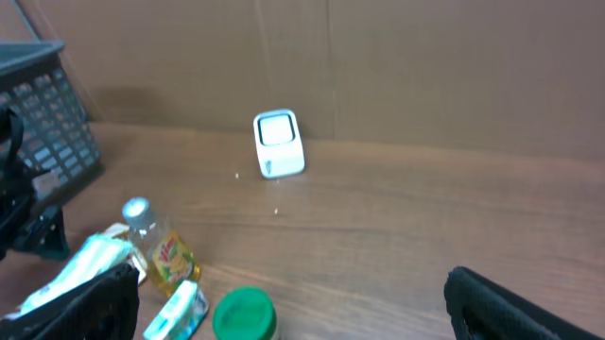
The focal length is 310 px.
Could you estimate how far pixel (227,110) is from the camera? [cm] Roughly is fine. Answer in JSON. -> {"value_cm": 77}
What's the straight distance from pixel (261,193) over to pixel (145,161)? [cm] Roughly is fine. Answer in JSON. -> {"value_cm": 34}
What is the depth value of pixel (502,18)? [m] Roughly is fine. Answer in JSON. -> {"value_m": 0.47}
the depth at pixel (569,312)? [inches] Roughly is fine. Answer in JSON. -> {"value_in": 14}
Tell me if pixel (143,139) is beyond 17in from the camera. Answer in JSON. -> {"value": true}
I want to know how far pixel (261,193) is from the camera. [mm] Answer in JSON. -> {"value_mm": 597}
